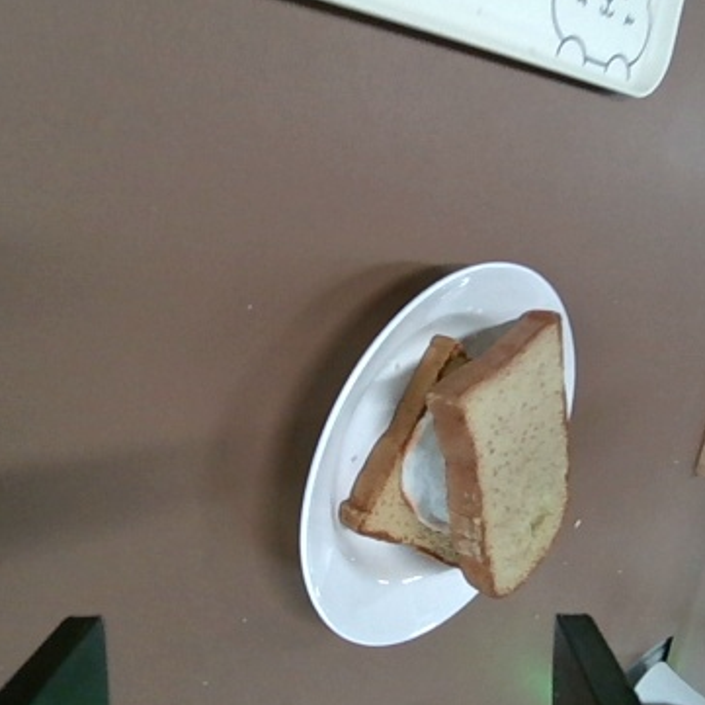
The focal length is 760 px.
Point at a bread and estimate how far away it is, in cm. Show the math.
Position in the image: (500, 409)
Endpoints: (494, 344), (506, 592)
Span in the image = √((506 − 494)² + (592 − 344)²) = 248 px
True span ≈ 13.6 cm
Distance from the camera = focal length × true span / span in the image = 760 × 13.6 / 248 = 41.7 cm
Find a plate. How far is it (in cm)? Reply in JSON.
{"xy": [375, 590], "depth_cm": 42.3}
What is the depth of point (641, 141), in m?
0.529
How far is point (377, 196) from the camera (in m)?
0.362
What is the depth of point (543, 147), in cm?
44.8
